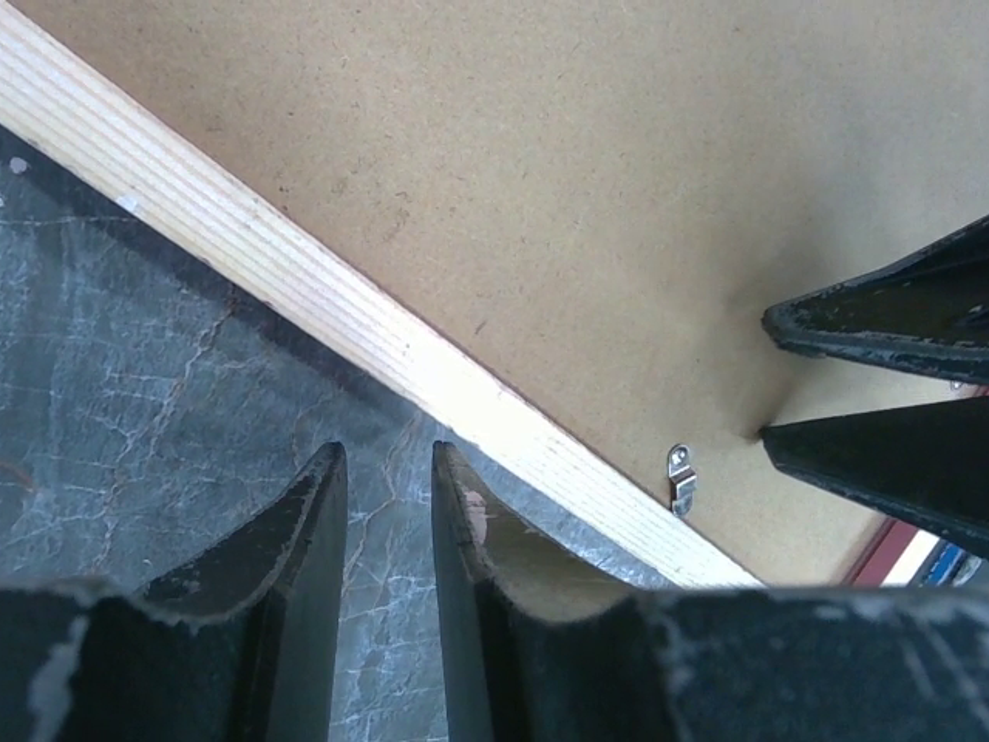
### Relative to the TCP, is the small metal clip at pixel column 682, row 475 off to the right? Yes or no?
yes

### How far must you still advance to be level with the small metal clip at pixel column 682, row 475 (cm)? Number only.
1.8

